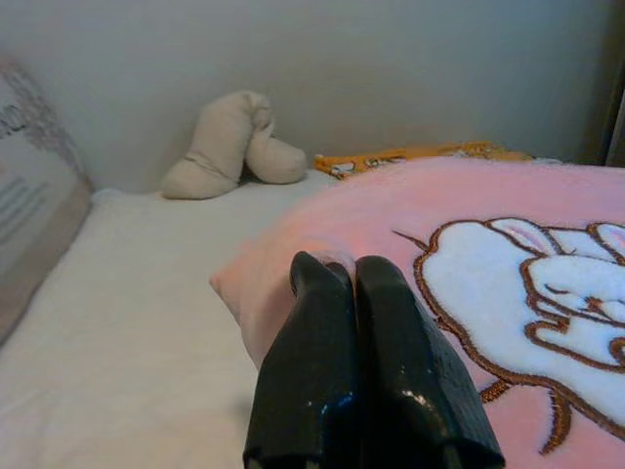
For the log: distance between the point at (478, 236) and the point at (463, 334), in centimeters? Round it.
about 6 cm
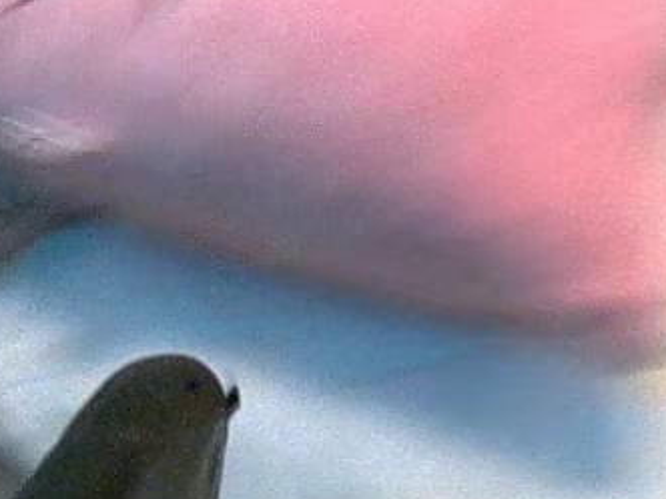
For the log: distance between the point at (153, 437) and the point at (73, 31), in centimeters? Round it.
about 22 cm
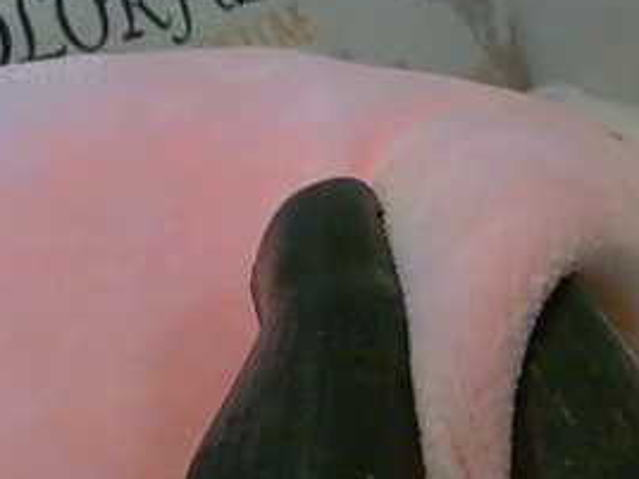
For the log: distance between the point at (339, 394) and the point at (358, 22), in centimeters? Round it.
about 101 cm
